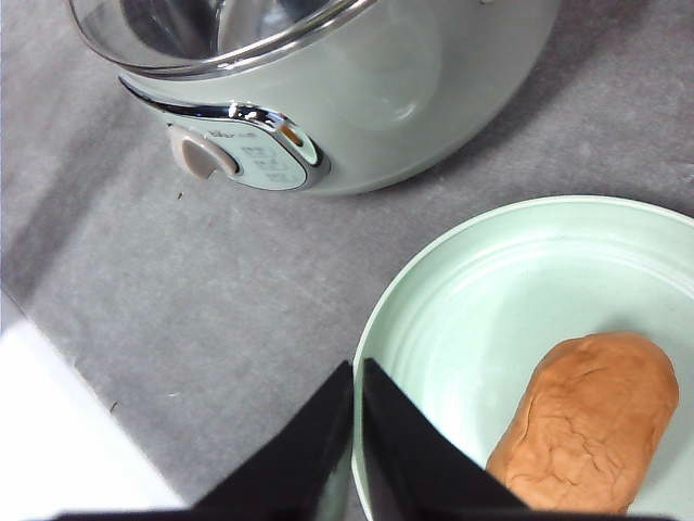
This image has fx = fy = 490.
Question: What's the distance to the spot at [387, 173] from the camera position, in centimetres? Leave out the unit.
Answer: 26.1

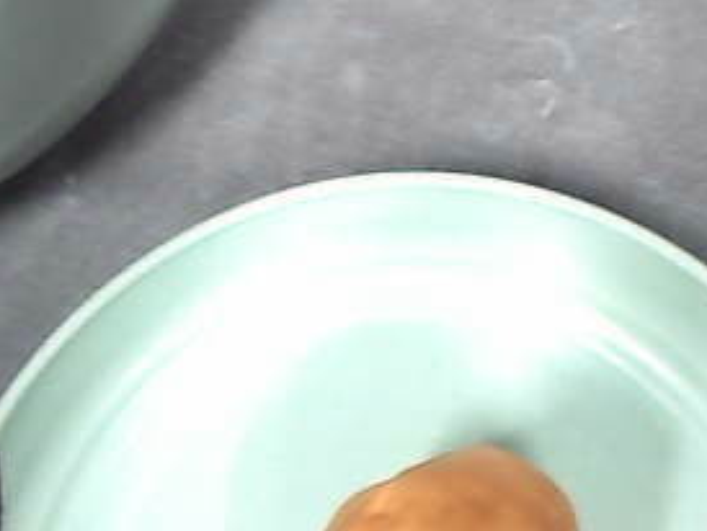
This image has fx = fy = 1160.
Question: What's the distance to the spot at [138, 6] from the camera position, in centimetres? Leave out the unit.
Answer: 26.9

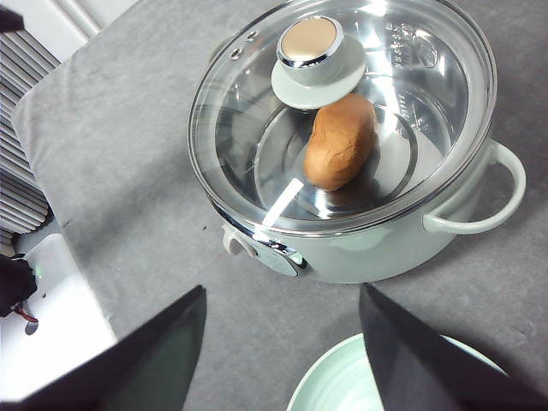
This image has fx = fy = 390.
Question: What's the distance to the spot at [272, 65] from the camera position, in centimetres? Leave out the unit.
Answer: 37.4

